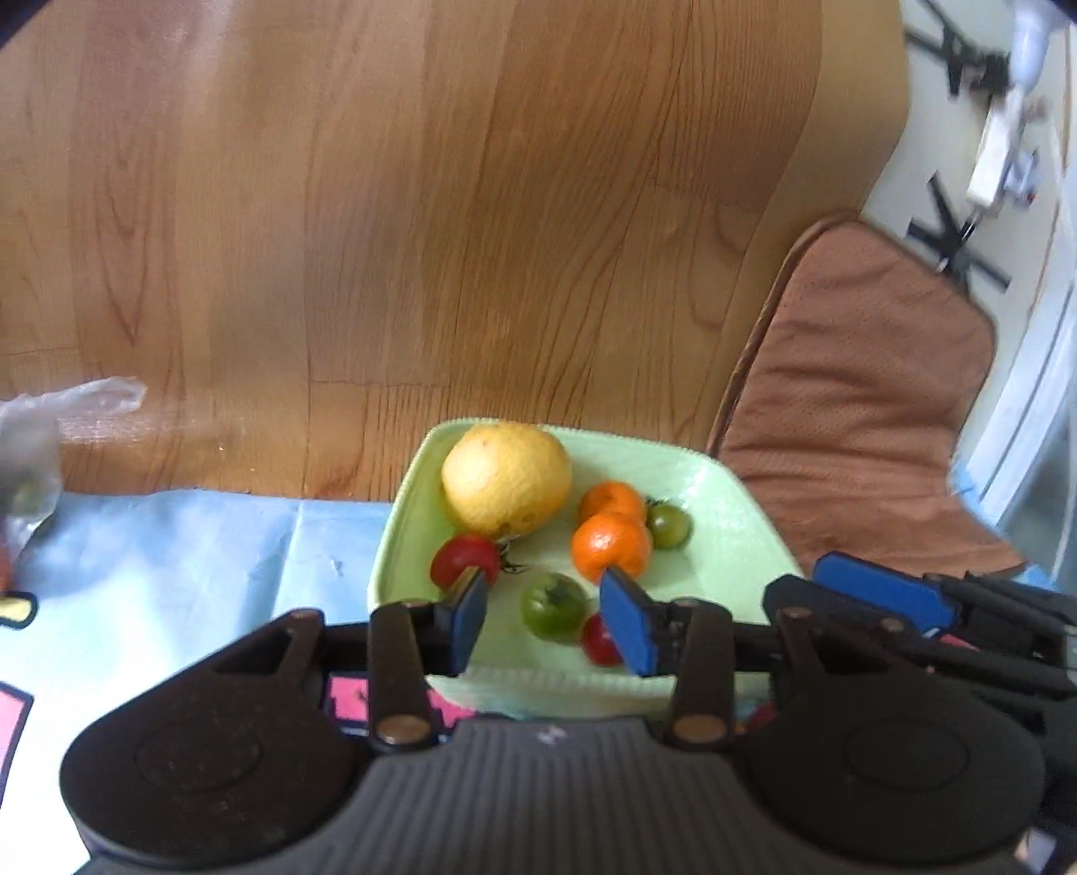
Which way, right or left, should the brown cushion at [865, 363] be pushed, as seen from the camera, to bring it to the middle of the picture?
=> left
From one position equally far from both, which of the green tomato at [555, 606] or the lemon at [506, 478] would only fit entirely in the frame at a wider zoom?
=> the lemon
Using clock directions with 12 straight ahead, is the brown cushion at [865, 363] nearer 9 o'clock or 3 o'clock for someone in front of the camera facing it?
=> 9 o'clock
